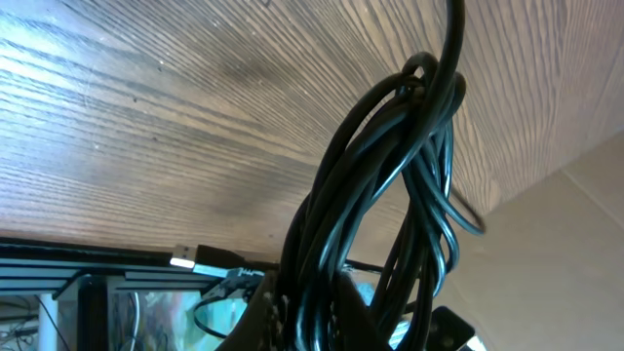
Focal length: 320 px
### Verify: the spot at pixel (408, 100) has smaller depth from the camera than the spot at pixel (595, 163).
yep

### From this vantage point, how far off is the spot at pixel (420, 166), in inches? Tell me briefly.
About 4.3 inches.

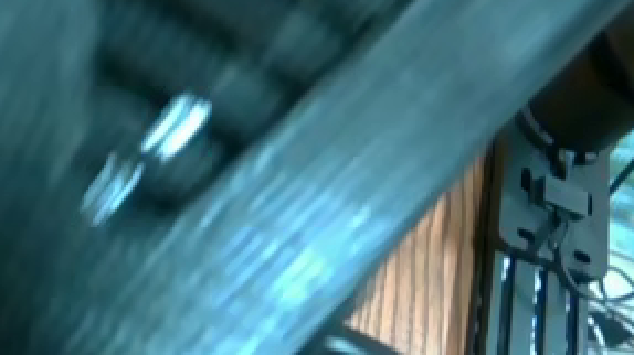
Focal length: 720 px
### Verify: the spot at pixel (624, 340) has smaller depth from the camera than the spot at pixel (405, 278).
nope

### From this vantage point, how far off is the spot at pixel (416, 314), in inches? Tell me briefly.
About 15.4 inches.

